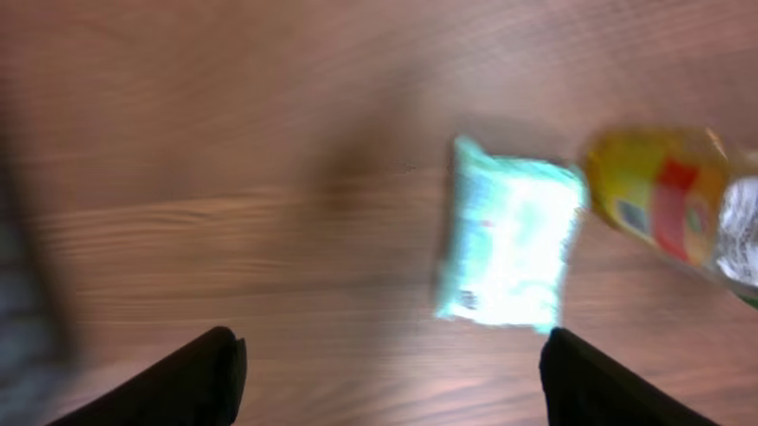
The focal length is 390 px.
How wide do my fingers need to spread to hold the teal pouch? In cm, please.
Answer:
7.1
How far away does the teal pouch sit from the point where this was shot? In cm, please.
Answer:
22.2
